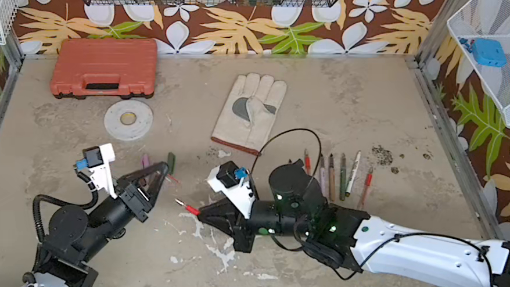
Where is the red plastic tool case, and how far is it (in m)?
(125, 68), 1.161 m
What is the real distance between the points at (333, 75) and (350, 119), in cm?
15.0
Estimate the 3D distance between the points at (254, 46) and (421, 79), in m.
0.484
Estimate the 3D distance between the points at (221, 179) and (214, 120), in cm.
42.1
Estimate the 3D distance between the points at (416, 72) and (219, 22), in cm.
59.1
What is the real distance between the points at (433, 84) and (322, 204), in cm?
79.9
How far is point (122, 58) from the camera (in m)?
1.173
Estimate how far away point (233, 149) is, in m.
1.026
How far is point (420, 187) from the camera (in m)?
0.974
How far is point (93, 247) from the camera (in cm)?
67.9
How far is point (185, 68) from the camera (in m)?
1.213
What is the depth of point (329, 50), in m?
1.255
